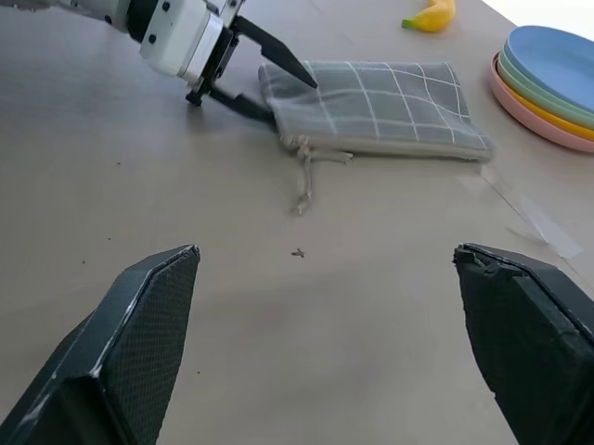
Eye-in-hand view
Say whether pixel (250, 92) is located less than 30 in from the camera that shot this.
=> Yes
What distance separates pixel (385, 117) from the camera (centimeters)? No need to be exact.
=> 35 cm
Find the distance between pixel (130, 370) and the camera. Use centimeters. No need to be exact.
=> 6 cm
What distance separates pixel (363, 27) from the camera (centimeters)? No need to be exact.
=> 53 cm
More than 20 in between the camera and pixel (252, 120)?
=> No
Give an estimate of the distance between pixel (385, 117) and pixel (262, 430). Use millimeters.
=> 281 mm
